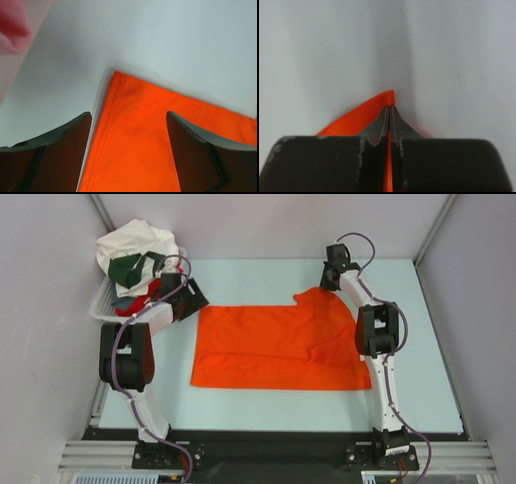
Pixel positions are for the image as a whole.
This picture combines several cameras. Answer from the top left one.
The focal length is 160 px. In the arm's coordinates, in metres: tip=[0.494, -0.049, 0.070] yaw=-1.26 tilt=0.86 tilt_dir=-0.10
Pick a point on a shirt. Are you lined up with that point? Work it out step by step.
Shirt: at (132, 139)
Going straight down, the gripper lands at: (110, 105)
Gap right in the picture ~ 0.030 m
Gap up in the picture ~ -0.051 m
Picture right, in the arm's axes = (cos(yaw), sin(yaw)) = (cos(-1.26), sin(-1.26)) = (0.306, -0.952)
Picture up, in the arm's axes = (-sin(yaw), cos(yaw)) = (0.952, 0.306)
Move = gap right * picture right + gap up * picture up = 0.030 * (0.306, -0.952) + (-0.051) * (0.952, 0.306) = (-0.039, -0.044) m
New position = tip + move = (0.494, -0.049) + (-0.039, -0.044) = (0.455, -0.093) m
Distance to move = sqrt((-0.039)**2 + (-0.044)**2) = 0.059 m
Lined up (within 0.02 m)? 0.059 >= 0.02, so no
